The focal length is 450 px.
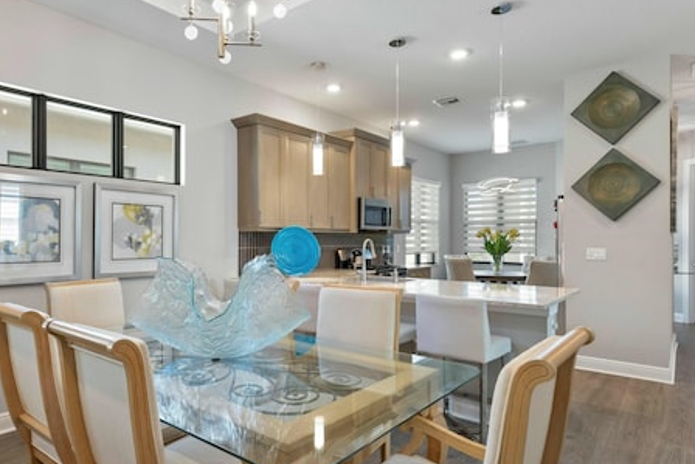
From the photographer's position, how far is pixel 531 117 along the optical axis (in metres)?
5.99

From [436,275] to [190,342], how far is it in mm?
6303

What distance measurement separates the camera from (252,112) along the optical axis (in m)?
4.53

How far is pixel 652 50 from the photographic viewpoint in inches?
158

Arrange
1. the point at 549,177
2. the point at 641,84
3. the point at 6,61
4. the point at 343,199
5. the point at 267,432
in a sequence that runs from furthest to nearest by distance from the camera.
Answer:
the point at 549,177
the point at 343,199
the point at 641,84
the point at 6,61
the point at 267,432

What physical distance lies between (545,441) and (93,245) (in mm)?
3064

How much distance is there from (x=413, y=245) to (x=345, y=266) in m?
2.03

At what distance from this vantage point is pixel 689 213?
22.7ft

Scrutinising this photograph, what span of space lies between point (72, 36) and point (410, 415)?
130 inches

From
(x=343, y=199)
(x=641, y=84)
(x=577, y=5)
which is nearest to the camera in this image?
(x=577, y=5)

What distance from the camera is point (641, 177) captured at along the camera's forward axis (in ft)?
13.9

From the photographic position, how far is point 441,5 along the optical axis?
3.09 metres

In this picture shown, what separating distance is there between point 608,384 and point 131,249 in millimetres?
4084

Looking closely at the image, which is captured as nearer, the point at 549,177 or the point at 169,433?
the point at 169,433

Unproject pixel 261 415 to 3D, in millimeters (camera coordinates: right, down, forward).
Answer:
(-275, 575, 1383)

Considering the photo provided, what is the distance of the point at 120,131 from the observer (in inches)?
132

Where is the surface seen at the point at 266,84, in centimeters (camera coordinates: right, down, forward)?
(-85, -151, 457)

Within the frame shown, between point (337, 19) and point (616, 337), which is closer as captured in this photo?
point (337, 19)

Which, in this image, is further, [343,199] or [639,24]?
[343,199]

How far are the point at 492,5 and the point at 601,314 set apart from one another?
294cm

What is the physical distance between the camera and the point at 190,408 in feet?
4.67

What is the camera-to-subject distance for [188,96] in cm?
386

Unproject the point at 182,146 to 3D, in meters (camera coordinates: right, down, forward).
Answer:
(-1.46, -0.75, 3.81)
